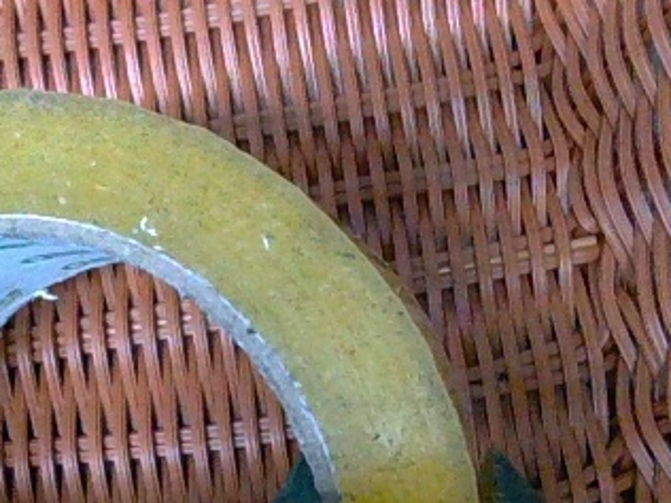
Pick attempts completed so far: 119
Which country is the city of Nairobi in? Nairobi is in Kenya.
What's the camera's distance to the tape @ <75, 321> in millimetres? 166mm
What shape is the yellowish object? It is ring-shaped, with only part of the ring in view.
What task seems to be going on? Probably picking up the tape roll
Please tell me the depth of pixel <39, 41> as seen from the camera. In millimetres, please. 177mm
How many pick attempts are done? 119 attempts
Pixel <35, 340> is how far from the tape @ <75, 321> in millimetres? 10mm
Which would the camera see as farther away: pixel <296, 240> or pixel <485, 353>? pixel <485, 353>
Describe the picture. A close-up shows part of a yellowish roll of tape against a brown woven wicker surface.
